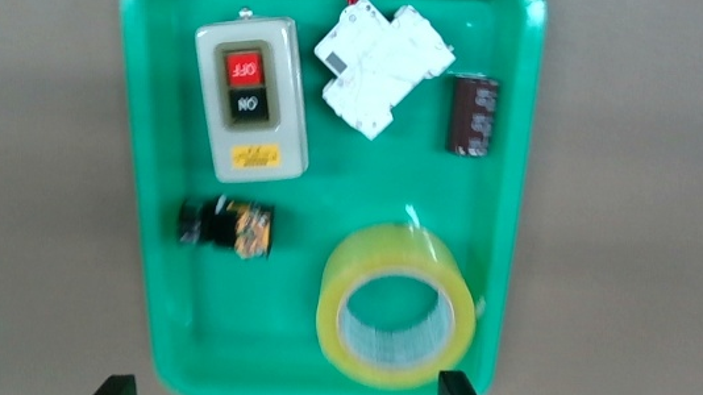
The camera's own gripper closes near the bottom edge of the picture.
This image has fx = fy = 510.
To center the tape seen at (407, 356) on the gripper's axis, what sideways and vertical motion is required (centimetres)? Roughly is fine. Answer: 7 right and 8 down
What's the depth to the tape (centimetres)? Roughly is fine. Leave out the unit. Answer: 38
